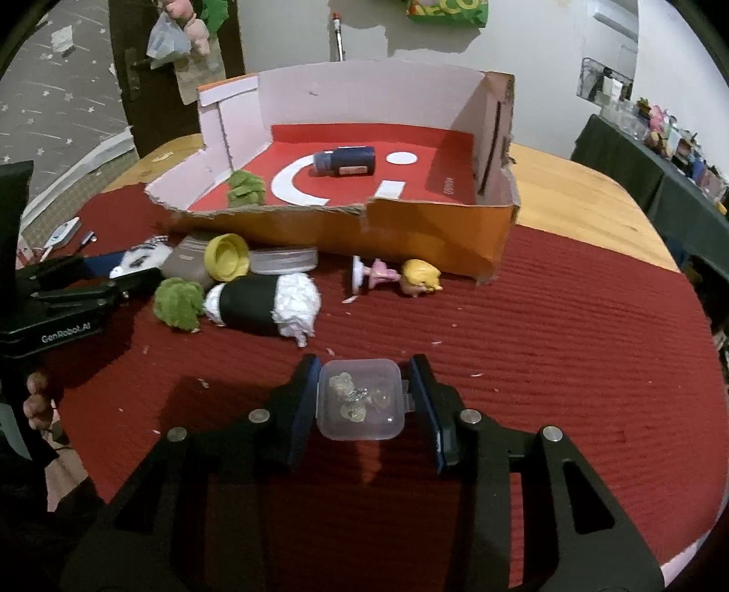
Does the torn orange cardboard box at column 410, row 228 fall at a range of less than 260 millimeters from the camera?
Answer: yes
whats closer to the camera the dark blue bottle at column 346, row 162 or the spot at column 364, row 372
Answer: the spot at column 364, row 372
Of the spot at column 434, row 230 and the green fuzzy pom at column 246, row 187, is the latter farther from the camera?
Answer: yes
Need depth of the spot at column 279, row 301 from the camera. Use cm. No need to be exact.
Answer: 12 centimeters
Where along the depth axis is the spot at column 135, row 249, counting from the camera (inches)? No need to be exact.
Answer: 7 inches
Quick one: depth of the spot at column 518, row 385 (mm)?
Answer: 108 millimeters
